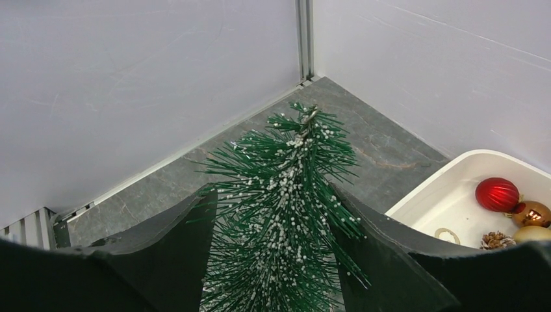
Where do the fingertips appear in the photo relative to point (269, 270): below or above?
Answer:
above
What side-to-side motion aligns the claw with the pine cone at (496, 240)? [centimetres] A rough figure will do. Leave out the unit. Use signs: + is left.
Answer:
-33
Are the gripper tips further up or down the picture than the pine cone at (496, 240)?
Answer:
up
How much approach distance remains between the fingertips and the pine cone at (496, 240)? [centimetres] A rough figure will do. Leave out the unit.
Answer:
8
